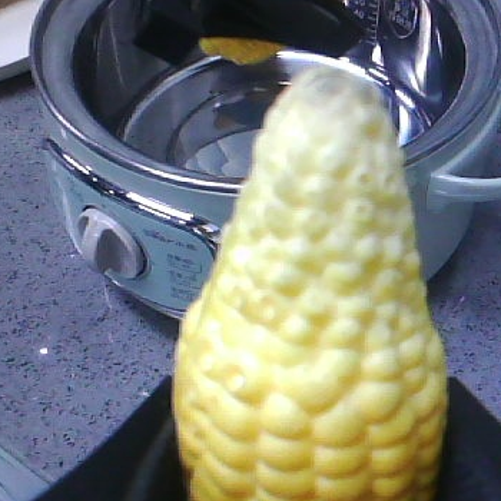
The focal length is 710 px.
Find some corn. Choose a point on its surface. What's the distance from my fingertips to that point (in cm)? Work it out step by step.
Where the fingertips would meet: pixel (313, 426), depth ≈ 12.0 cm
Corn: pixel (309, 360), depth ≈ 8.7 cm
Ahead = object depth - fingertip depth = 8.7 - 12.0 = -3.3 cm
Right of the fingertips ≈ 0.0 cm
Down from the fingertips ≈ -1.6 cm
Distance = sqrt(ahead^2 + right^2 + down^2) = sqrt((-3.3)^2 + 0.0^2 + (-1.6)^2) = 3.7 cm
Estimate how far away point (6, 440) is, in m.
0.353
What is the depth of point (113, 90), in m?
0.409
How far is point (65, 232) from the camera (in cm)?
43.8
